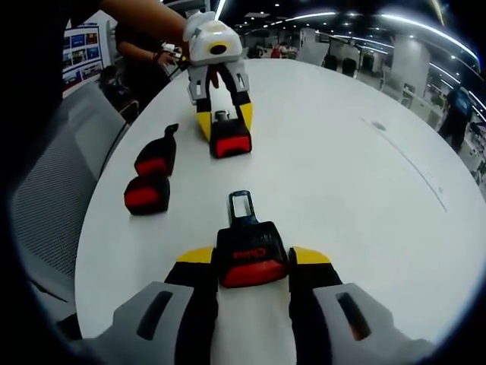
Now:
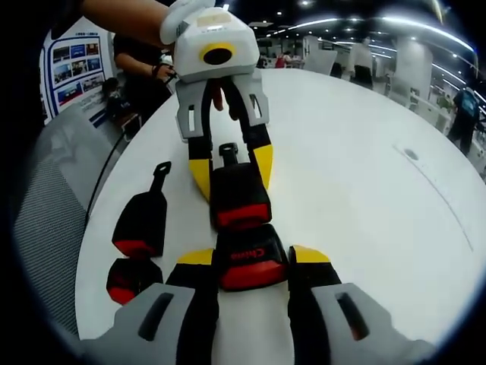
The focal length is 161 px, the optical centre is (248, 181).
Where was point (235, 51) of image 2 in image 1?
[228, 46]
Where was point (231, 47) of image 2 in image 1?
[226, 44]
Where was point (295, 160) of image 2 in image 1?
[273, 120]
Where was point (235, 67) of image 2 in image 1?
[228, 56]
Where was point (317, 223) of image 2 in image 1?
[285, 154]
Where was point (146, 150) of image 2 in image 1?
[154, 119]
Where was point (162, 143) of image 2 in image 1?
[168, 114]
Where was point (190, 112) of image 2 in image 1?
[198, 85]
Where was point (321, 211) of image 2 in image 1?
[289, 148]
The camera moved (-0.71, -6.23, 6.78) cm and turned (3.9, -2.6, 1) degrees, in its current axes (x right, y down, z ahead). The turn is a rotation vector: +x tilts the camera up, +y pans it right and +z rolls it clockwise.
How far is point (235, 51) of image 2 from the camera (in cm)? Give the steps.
Same point in image 1: (228, 46)
Lens distortion: too large to triangulate
Estimated depth ≈ 10.0 cm
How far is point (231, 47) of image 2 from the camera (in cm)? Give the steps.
Same point in image 1: (226, 44)
Lens distortion: too large to triangulate
Estimated depth ≈ 9.6 cm
